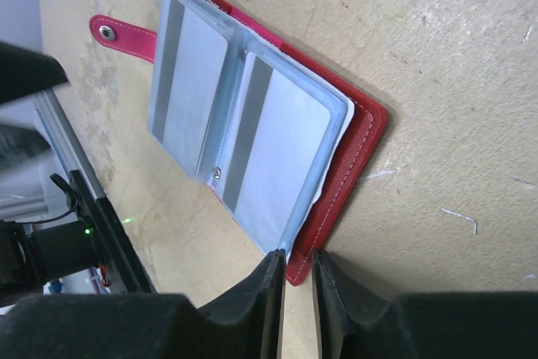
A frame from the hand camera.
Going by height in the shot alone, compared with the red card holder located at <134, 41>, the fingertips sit lower.
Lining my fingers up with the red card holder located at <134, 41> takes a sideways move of 0.104 m to the left.
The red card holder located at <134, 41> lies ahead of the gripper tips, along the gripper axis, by 0.120 m.
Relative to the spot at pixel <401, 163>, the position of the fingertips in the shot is lower.
